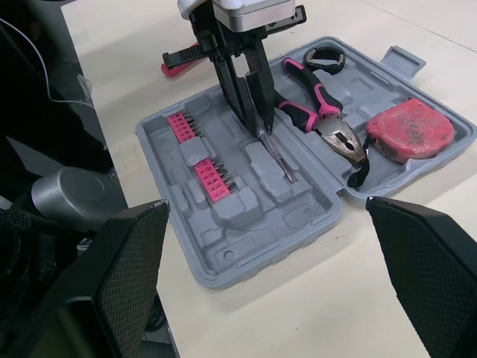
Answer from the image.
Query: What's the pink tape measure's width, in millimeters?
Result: roughly 60 millimeters
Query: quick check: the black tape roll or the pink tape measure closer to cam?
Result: the pink tape measure
